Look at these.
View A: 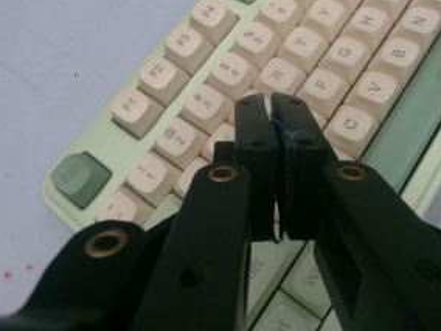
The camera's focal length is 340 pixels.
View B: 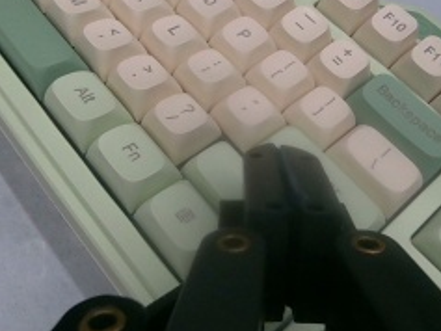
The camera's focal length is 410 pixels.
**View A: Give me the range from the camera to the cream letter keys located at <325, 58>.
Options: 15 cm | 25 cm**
15 cm

